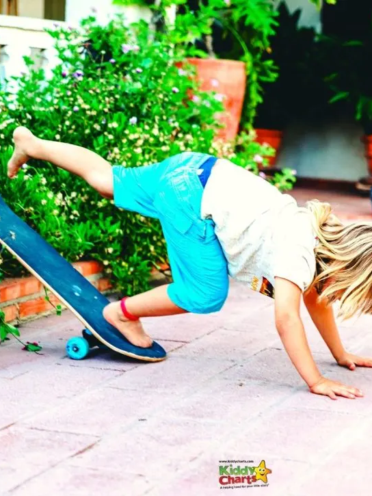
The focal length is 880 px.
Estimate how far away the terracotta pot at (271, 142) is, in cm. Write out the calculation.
Endpoints: (269, 129), (269, 166)
True size ~ 37.7 cm
Apparent size = 166 - 129 = 37 px
Depth = focal length * true size / apparent size = 880 * 37.7 / 37 = 896.6 cm
